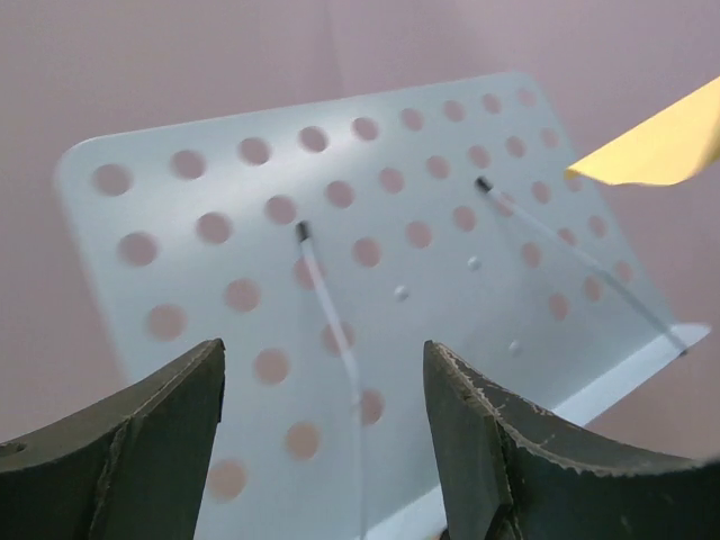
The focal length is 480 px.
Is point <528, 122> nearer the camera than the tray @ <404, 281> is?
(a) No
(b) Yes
(a) No
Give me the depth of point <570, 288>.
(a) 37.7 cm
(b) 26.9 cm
(a) 37.7 cm
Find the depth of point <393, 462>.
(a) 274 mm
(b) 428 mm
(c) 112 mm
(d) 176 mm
(a) 274 mm
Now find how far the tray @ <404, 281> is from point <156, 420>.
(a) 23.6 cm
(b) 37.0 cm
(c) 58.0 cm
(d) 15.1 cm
(a) 23.6 cm
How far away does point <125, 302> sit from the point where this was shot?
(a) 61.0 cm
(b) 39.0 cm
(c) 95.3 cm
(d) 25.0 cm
(d) 25.0 cm
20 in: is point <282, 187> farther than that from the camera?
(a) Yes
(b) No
(b) No
